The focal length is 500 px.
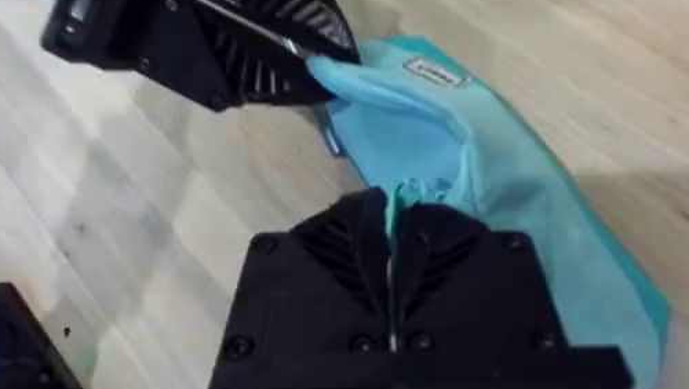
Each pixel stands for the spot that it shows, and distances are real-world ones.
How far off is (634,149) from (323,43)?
168mm

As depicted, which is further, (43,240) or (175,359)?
(43,240)

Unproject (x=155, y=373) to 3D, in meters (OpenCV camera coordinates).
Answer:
(-0.136, 0.129, 0.387)

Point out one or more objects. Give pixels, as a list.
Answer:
- bag (492, 186)

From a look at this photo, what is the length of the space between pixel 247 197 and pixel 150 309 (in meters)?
0.116

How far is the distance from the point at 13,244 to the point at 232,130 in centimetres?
24.2

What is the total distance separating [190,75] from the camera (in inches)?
8.90

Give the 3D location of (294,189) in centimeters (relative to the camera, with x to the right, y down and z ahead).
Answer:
(-3.3, -0.4, 33.9)

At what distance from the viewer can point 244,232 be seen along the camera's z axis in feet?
1.165

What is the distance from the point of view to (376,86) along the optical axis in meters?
0.225

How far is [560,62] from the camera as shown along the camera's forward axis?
267 millimetres

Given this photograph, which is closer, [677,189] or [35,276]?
[677,189]

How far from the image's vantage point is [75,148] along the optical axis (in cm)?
43.1

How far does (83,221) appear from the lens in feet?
1.389

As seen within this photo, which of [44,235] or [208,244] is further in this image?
[44,235]

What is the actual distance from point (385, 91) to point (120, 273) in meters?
0.281

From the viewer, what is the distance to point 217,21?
22.3 centimetres

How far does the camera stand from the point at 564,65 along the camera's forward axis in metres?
0.266
